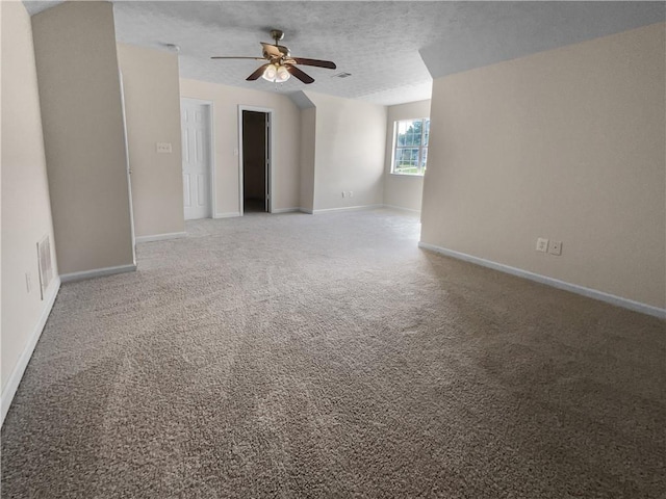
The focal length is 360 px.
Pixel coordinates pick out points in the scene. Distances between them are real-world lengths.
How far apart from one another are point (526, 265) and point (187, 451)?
342 cm

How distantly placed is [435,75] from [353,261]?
7.86 feet

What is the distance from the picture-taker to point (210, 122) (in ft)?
20.2

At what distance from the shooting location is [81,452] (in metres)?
1.36

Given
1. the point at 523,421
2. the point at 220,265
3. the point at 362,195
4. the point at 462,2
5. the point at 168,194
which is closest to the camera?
the point at 523,421

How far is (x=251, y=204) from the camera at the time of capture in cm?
841

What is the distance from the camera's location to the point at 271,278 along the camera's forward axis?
3434 mm

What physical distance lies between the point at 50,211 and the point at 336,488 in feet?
10.1

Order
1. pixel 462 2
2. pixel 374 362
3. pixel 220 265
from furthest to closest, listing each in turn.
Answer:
pixel 220 265 → pixel 462 2 → pixel 374 362

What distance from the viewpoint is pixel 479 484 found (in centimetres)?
128

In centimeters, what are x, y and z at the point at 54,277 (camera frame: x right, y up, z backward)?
(-224, -22, -292)

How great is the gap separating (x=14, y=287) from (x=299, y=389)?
1.55 metres

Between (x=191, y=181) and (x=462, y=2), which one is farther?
(x=191, y=181)

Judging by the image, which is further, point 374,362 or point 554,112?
point 554,112

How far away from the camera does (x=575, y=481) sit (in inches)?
51.3

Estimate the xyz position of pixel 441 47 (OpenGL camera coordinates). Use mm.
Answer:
(1156, 2152, -3855)

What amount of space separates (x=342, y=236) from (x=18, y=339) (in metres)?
3.94

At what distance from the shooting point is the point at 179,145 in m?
4.79

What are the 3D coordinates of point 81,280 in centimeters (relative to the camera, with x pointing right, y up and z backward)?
(-223, -27, -322)

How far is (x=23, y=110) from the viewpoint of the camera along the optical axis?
2.33m

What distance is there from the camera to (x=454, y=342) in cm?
229

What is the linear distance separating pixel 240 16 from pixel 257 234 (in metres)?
2.79
